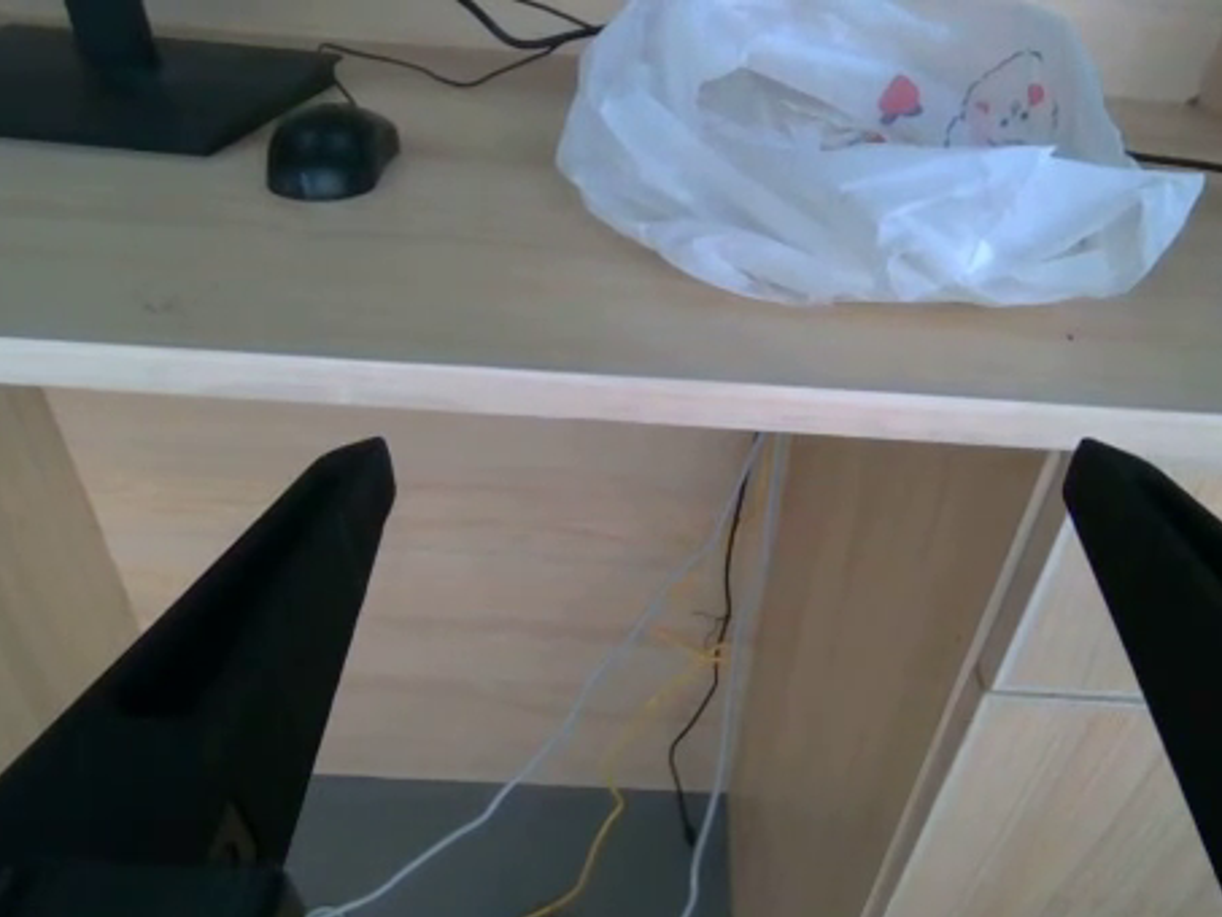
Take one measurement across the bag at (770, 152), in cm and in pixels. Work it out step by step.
Real span: about 23.8 cm
Edges: (559, 152), (1123, 152)
Apparent span = 1123 - 559 = 564 px
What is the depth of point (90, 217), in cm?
35.9
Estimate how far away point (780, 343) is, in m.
0.310
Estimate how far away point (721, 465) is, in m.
0.819
